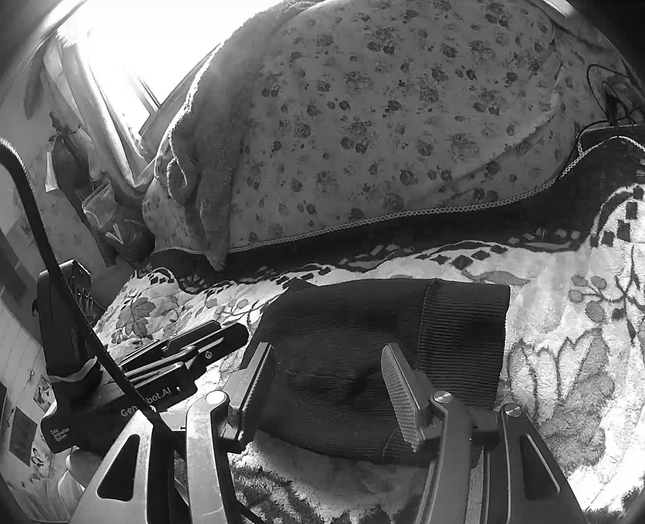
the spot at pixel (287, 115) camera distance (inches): 16.7
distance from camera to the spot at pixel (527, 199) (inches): 11.2
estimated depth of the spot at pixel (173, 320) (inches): 22.8
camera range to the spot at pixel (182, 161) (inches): 20.2
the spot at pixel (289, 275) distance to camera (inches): 17.6
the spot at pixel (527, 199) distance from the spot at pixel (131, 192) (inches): 52.5
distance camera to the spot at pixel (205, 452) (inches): 2.0
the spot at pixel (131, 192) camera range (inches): 31.8
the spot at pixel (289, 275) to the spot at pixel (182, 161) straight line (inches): 17.3
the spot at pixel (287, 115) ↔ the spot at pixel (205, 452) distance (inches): 21.6
